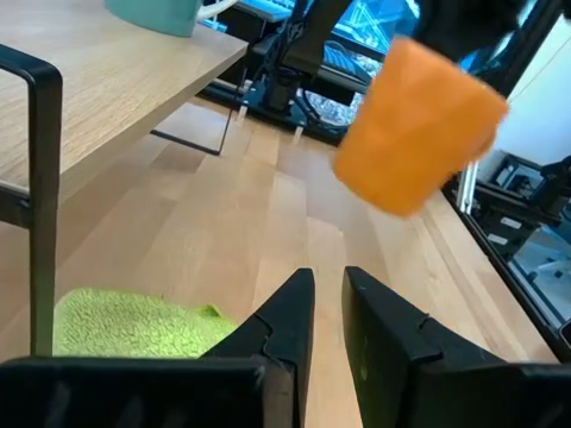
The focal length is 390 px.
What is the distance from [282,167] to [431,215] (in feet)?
0.845

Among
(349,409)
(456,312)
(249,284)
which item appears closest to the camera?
(349,409)

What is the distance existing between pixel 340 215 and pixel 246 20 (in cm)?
73.5

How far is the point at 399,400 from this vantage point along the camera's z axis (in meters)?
0.063

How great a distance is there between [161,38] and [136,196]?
0.148 m

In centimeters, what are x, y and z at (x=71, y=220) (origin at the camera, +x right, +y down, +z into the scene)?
(-17.5, 0.5, 31.8)

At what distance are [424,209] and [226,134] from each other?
34.6cm

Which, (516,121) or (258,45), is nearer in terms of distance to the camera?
(258,45)

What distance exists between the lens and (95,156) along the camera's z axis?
5.27 inches

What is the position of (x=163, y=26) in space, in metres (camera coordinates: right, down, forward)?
(-0.104, -0.161, 0.332)

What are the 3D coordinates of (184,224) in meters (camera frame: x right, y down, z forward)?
(-0.096, 0.010, 0.368)

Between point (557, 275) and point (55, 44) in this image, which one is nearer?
point (55, 44)

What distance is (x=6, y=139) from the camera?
0.118m

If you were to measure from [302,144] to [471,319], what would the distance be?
1.364 ft

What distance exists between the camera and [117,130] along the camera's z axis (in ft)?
0.495

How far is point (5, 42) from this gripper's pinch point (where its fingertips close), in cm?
19.7

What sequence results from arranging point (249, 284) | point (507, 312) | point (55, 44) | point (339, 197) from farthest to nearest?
1. point (339, 197)
2. point (507, 312)
3. point (249, 284)
4. point (55, 44)

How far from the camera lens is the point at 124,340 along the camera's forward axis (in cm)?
20.5

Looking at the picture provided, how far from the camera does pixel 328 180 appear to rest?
0.597m

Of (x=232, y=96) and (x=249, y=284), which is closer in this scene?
(x=249, y=284)

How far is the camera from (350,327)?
93 millimetres

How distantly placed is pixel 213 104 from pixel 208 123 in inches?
4.05

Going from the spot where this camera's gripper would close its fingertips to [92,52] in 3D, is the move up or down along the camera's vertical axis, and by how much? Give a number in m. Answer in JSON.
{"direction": "up", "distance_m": 0.111}

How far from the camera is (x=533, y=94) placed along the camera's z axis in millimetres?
2931

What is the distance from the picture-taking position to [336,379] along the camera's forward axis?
10.75 inches

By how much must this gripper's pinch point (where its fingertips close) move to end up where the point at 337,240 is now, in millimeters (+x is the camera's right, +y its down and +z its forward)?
(47, 11, 336)

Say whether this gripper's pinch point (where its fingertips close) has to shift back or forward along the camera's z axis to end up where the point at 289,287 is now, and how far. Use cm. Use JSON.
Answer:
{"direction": "back", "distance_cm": 2.0}
